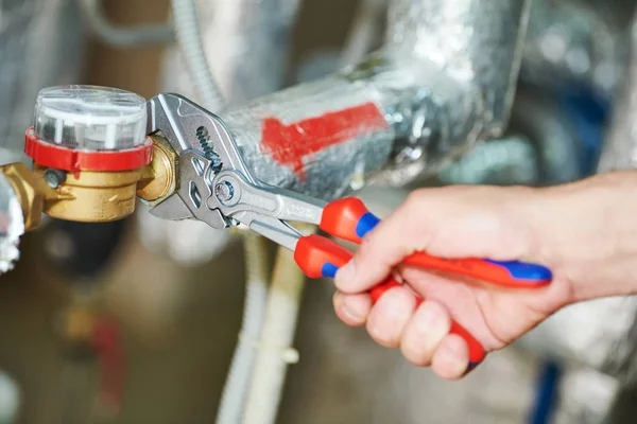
Input: For my lab report, what is the width of the red handle grip at pixel 339,255?
Output: 2.6 cm
Input: Tell me how long the rubber grip at pixel 489,271 is, end to end.
Output: 13.6 cm
Input: What's the end-to-end length of the red plastic ring at pixel 86,157?
Output: 6.9 cm
Input: So how long's the round glass cover at pixel 90,118?
Output: 6.1 cm
